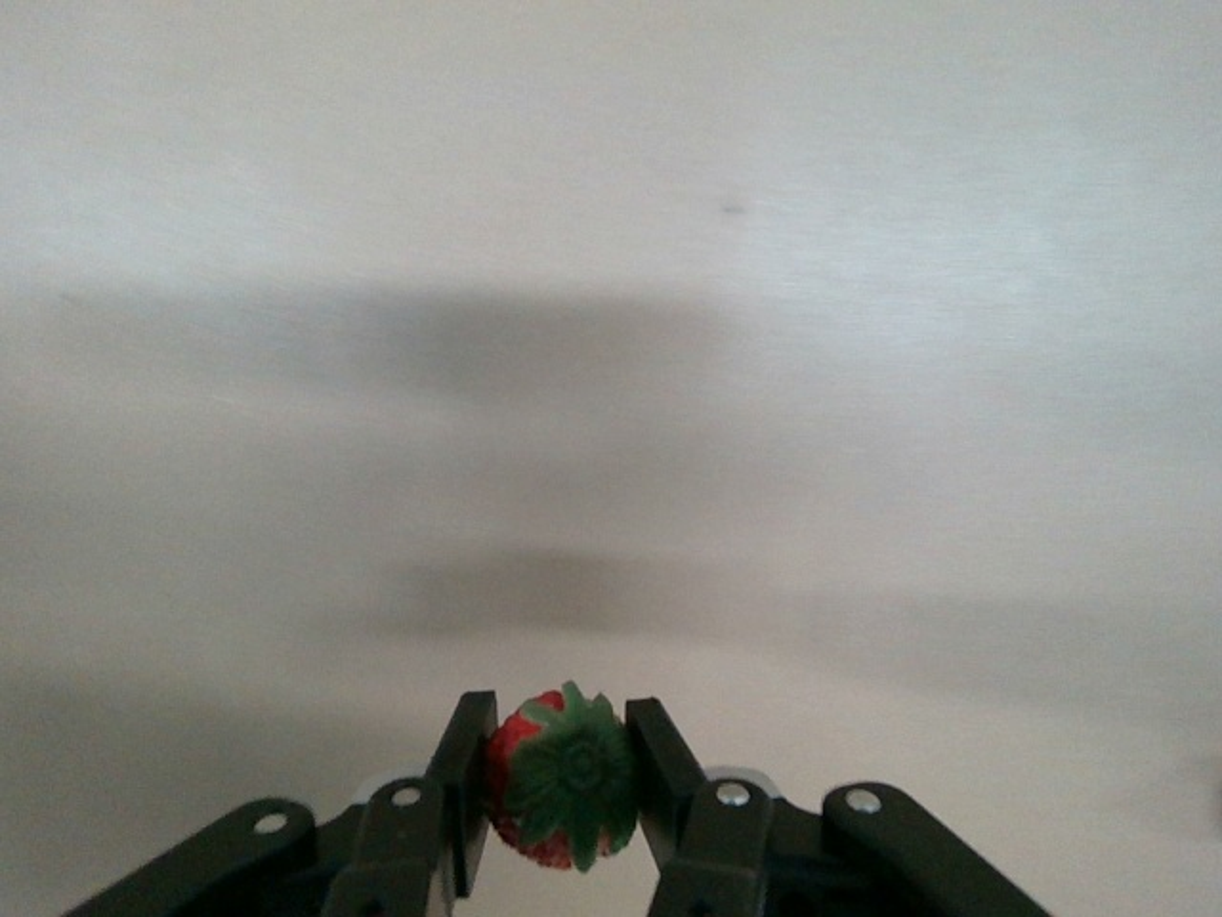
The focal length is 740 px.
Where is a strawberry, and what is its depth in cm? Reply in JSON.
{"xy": [562, 768], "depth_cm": 13.3}
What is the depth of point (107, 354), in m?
0.264
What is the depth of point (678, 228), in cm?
22.8
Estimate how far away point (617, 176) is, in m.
0.227
